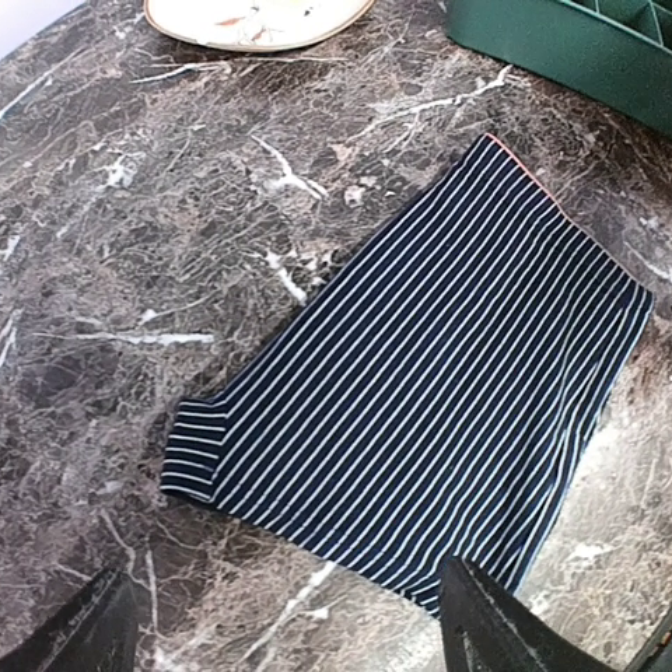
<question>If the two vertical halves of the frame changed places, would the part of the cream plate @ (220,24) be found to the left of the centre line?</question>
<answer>no</answer>
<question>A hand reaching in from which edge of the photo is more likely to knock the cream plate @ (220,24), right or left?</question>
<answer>left</answer>
